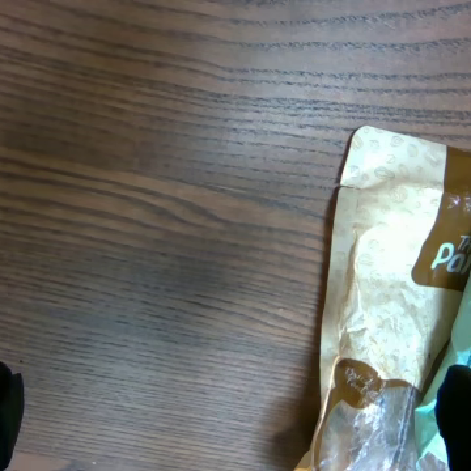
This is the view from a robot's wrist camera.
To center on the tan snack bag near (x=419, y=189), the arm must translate right.
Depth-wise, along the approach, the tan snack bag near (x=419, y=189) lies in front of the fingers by 10.7 cm.
